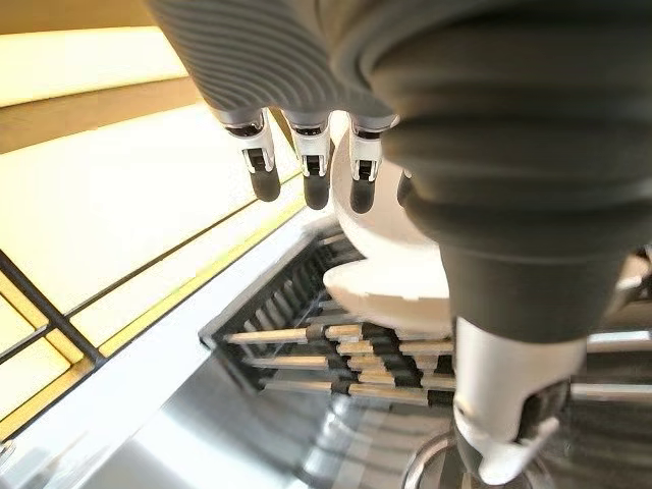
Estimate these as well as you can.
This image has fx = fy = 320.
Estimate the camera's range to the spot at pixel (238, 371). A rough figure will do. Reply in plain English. 13 inches.
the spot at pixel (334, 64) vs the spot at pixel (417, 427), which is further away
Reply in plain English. It would be the spot at pixel (417, 427).
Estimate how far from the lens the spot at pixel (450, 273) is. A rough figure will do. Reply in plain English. It's roughly 3 inches from the lens.
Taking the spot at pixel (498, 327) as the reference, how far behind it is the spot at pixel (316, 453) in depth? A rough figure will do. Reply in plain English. Depth difference is 14 inches.
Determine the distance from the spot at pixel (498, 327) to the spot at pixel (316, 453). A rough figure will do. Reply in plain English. My estimate is 17 inches.
